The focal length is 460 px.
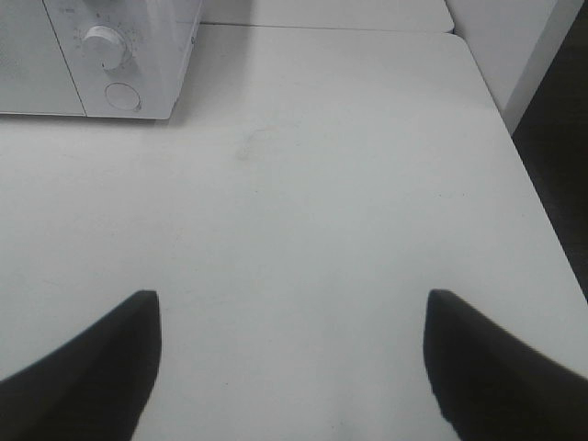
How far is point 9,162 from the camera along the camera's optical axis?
19.15 inches

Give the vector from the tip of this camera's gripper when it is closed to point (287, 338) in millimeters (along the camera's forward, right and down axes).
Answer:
(247, -6, 77)

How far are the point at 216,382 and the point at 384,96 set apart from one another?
39.5 cm

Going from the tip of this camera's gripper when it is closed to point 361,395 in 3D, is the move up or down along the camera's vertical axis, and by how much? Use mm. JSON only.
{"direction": "down", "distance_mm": 111}

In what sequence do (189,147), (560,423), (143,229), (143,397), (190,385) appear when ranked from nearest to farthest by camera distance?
1. (560,423)
2. (143,397)
3. (190,385)
4. (143,229)
5. (189,147)

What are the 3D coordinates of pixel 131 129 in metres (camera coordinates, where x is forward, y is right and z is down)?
(0.525, -0.185, -0.084)

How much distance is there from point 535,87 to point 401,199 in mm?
230

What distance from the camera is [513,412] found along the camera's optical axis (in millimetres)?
80

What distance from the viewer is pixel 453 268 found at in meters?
0.42

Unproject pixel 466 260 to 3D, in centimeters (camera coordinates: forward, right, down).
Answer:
(42.2, 15.7, 5.3)

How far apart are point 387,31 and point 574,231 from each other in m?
0.94

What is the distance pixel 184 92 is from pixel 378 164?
0.847 feet

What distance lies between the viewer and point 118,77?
1.552 ft

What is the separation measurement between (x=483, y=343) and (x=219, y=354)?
0.30 meters

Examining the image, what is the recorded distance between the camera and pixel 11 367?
34.9cm

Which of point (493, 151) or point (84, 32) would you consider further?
point (493, 151)

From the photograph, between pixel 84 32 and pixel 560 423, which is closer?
pixel 560 423

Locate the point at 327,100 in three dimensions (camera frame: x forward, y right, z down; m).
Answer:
(0.572, 0.041, -0.127)

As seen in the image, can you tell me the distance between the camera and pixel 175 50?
0.52 meters

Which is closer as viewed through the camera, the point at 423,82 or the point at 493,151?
the point at 493,151

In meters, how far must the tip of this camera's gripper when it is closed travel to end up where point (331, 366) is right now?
0.25

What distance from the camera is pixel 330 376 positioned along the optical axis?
1.145 feet

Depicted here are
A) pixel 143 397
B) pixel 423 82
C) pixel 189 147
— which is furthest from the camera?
pixel 423 82

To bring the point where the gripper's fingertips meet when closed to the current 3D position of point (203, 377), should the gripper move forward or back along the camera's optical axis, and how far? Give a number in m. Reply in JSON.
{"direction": "forward", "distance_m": 0.227}

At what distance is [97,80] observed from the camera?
477 millimetres

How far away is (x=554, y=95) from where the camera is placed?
1.69 meters

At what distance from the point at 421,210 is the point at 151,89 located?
306 millimetres
